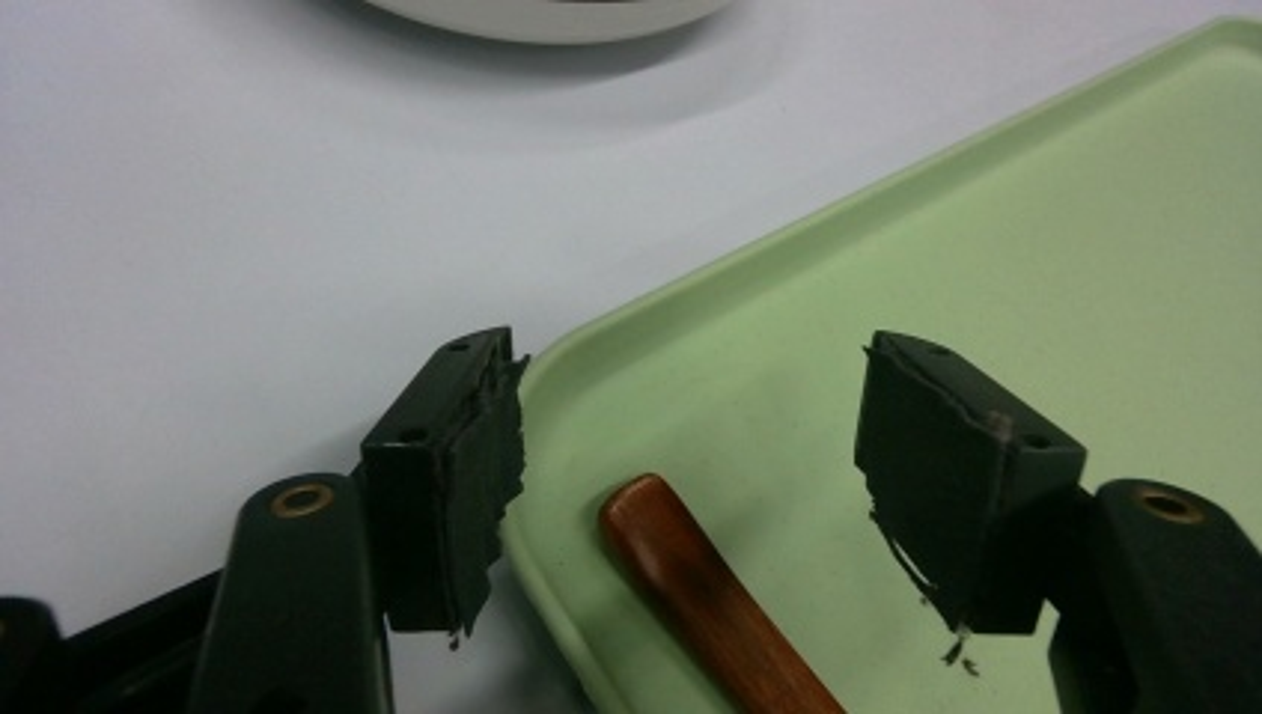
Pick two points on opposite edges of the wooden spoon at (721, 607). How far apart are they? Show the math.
Actual size ~ 1.5 cm
Edges: (679, 640), (745, 589)
Size in pixels = sqrt((745 - 679)**2 + (640 - 589)**2) = 83 px
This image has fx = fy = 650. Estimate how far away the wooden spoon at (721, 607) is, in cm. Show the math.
Distance from the camera = focal length * actual size / size in pixels = 650 * 1.5 / 83 = 11.7 cm
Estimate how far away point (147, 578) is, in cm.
10.6
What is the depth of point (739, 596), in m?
0.114
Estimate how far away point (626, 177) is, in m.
0.176
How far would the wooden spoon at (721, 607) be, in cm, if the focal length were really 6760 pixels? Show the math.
Distance from the camera = focal length * actual size / size in pixels = 6760 * 1.5 / 83 = 122.2 cm
